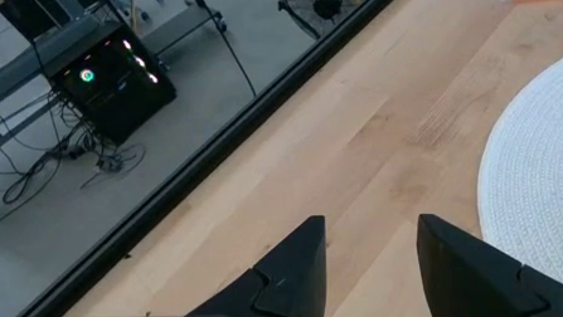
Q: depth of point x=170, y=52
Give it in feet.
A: That's 10.1 feet.
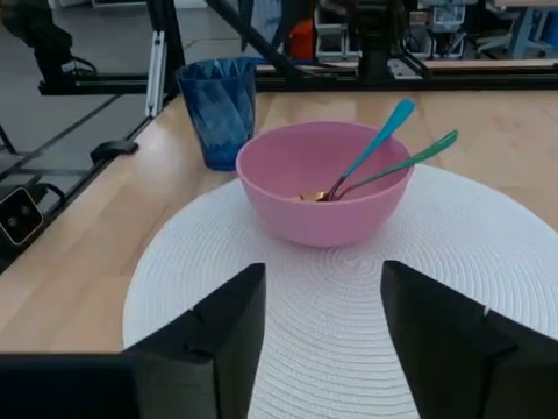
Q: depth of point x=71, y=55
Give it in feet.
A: That's 2.4 feet.
